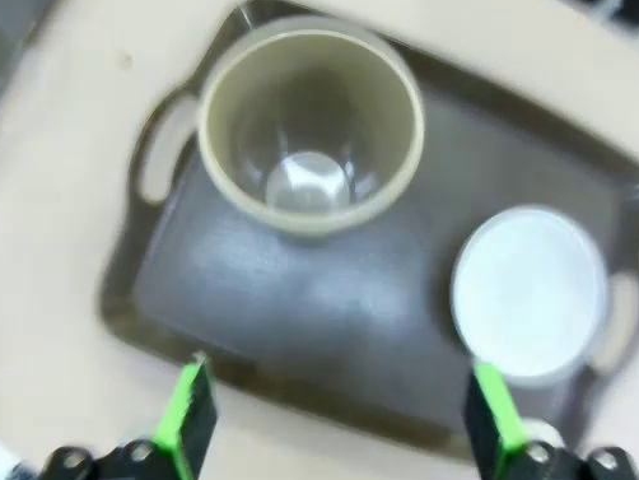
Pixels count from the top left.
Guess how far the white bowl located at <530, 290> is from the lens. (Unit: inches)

Roughly 12.7 in.

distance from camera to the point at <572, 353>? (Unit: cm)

Depth: 27.8 cm.

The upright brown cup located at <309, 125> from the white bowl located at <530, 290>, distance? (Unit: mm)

I'd say 202 mm.

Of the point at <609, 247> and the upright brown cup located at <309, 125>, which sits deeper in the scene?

The point at <609, 247>, it's more distant.

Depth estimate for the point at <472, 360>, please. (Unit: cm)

Depth: 33.0 cm.

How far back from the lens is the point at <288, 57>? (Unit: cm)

It's 19.2 cm away.

